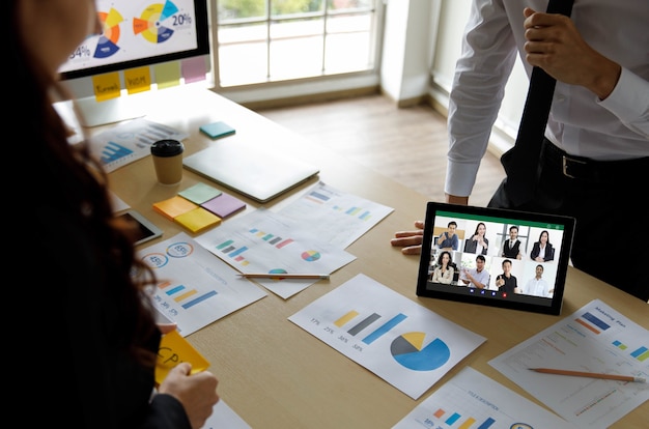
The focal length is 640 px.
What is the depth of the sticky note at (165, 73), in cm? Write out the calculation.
Opposite edges: (167, 62), (167, 87)
Real size across the line of sight ≈ 7.4 cm
Size in pixels = 87 - 62 = 25 px
Depth = focal length · real size / size in pixels = 640 · 7.4 / 25 = 189.4 cm
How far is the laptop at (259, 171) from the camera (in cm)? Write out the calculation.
Opposite edges: (183, 159), (318, 171)
Real size across the line of sight ≈ 35.7 cm
Size in pixels = √((318 - 183)² + (171 - 159)²) = 136 px
Depth = focal length · real size / size in pixels = 640 · 35.7 / 136 = 168.0 cm
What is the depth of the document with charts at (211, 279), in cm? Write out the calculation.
Opposite edges: (161, 320), (245, 278)
Real size across the line of sight ≈ 19.1 cm
Size in pixels = √((245 - 161)² + (320 - 278)²) = 94 px
Depth = focal length · real size / size in pixels = 640 · 19.1 / 94 = 130.0 cm
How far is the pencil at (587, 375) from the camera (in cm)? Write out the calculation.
Opposite edges: (528, 369), (646, 380)
Real size across the line of sight ≈ 21.0 cm
Size in pixels = √((646 - 528)² + (380 - 369)²) = 119 px
Depth = focal length · real size / size in pixels = 640 · 21.0 / 119 = 112.9 cm
